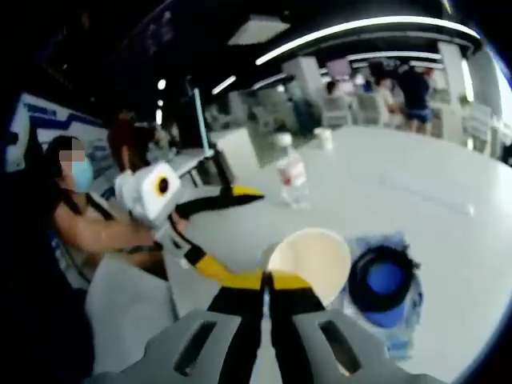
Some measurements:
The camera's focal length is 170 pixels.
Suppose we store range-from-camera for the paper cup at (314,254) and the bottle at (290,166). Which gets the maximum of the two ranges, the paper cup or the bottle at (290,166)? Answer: The bottle
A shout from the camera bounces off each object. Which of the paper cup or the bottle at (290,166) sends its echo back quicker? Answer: The paper cup
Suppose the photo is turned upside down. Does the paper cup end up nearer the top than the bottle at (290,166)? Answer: Yes
